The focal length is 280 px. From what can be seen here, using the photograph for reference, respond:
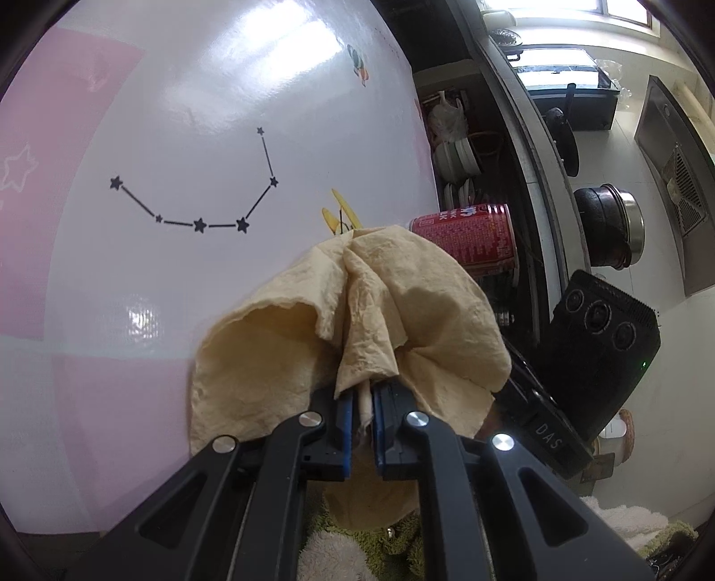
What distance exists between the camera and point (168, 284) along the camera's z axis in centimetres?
6.8

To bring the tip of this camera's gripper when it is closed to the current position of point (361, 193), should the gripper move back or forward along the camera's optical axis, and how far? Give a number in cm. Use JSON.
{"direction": "forward", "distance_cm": 4.5}

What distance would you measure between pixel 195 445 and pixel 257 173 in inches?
4.13

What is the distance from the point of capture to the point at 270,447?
6.4 cm

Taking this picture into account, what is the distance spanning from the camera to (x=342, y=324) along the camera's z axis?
0.110 m

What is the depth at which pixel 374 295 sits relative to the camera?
0.368ft

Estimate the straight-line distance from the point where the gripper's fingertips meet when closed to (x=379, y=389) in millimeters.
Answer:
37

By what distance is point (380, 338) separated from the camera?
100 millimetres

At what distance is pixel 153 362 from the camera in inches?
2.41

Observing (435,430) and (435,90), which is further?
(435,90)

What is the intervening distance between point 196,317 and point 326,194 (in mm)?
98

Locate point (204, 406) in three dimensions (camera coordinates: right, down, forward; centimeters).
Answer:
(-4.8, 3.3, 7.3)

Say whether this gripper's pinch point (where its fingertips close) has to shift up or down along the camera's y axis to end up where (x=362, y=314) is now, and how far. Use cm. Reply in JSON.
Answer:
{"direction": "up", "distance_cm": 3.0}

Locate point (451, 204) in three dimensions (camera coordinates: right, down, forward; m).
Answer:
(0.319, -0.331, 0.859)

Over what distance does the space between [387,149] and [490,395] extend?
21.9 cm

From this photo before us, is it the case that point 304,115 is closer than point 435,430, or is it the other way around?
point 435,430

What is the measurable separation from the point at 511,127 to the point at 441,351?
2.808 ft

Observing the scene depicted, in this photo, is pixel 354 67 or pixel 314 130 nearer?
pixel 314 130

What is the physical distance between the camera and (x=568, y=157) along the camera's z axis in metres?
0.671

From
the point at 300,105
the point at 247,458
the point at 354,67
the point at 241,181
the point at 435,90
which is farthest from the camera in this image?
the point at 435,90

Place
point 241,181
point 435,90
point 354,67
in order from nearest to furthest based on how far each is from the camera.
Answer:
point 241,181 → point 354,67 → point 435,90

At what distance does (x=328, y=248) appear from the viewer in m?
0.126

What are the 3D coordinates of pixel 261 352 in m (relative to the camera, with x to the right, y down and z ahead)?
(-0.033, 0.018, 0.090)

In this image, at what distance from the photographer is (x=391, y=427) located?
0.077m

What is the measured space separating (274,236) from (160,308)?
0.057m

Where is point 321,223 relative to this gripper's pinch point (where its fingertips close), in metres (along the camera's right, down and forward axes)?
(-0.018, -0.074, 0.005)

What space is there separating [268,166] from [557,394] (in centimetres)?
20.1
